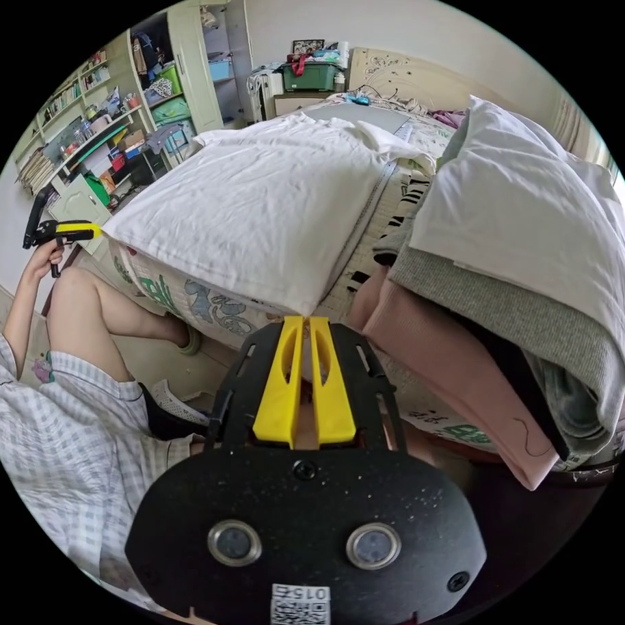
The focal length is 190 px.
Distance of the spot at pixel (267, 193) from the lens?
38.3 cm
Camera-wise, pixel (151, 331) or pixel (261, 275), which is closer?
pixel (261, 275)
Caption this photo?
Folding laundry on a bed with handheld grippers
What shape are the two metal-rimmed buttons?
Round.
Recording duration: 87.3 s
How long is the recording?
The recording lasts 87.3 seconds.
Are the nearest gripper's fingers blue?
No, they're yellow.
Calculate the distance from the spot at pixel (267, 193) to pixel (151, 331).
83.9 cm
